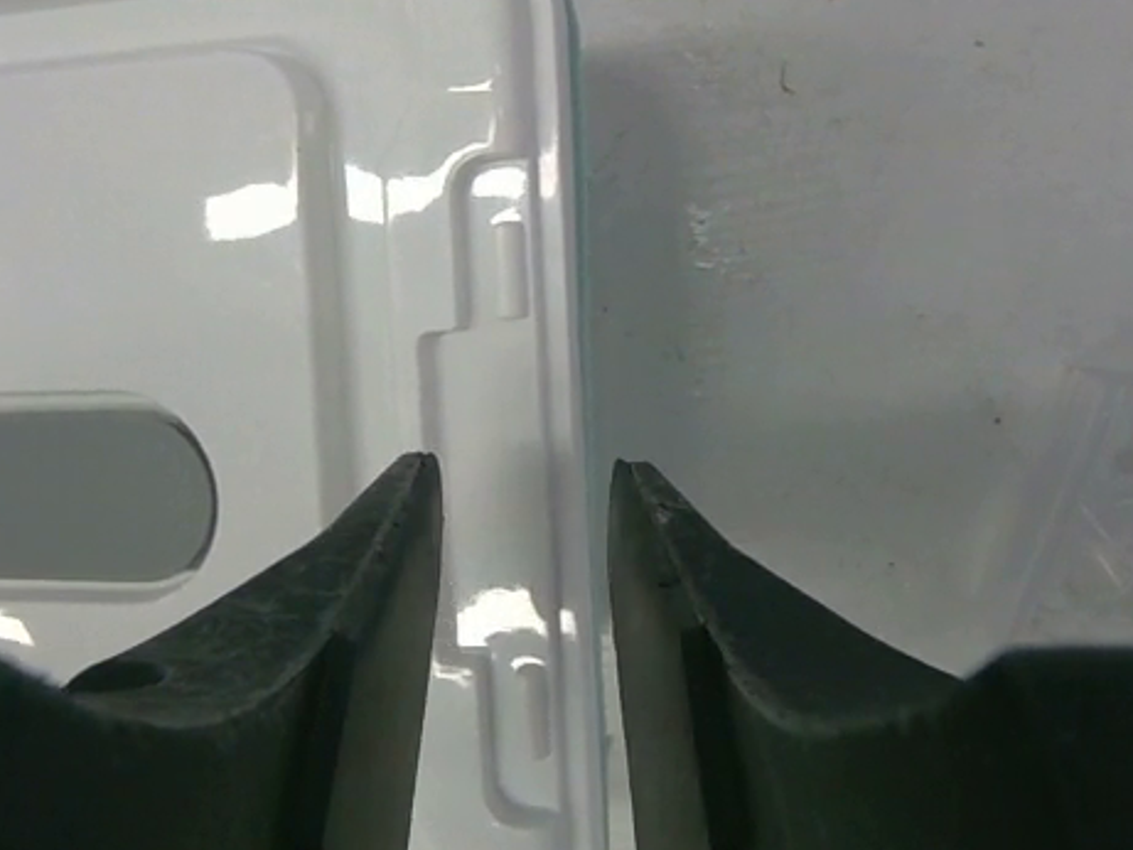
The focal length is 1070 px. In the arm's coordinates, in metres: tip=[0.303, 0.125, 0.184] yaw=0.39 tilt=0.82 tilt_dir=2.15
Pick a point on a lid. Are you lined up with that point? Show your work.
Lid: at (92, 151)
Where the gripper would land if lowered straight down: (546, 454)
Offset right in the image ≈ -0.082 m
Offset up in the image ≈ 0.050 m
Image right, in the arm's axes = (cos(yaw), sin(yaw)) = (cos(0.39), sin(0.39)) = (0.925, 0.380)
Image up, in the arm's axes = (-sin(yaw), cos(yaw)) = (-0.380, 0.925)
Move = offset right · image right + offset up · image up = -0.082 · (0.925, 0.380) + 0.050 · (-0.380, 0.925) = (-0.095, 0.015) m
Target = tip + move = (0.303, 0.125) + (-0.095, 0.015) = (0.208, 0.140) m
Distance to move = √((-0.095)² + 0.015²) = 0.096 m
Lined up (within 0.02 m)? 0.096 ≥ 0.02, so no
